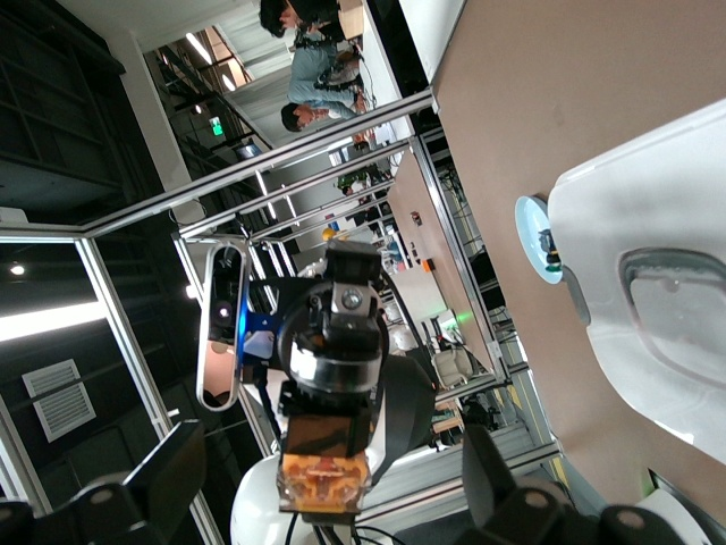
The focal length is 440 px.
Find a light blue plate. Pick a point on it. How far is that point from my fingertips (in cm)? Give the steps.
Where the fingertips would meet: pixel (336, 434), depth ~ 16.4 cm
Light blue plate: pixel (530, 210), depth ~ 86.1 cm
Forward = object depth - fingertip depth = 86.1 - 16.4 = 69.7 cm
Right of the fingertips ~ 33.4 cm
Down from the fingertips ~ -18.5 cm
Distance = sqrt(forward**2 + right**2 + down**2) = sqrt(69.7**2 + 33.4**2 + (-18.5)**2) = 79.5 cm
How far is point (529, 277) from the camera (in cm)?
105.9
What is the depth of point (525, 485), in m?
0.11
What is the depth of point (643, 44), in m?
0.44
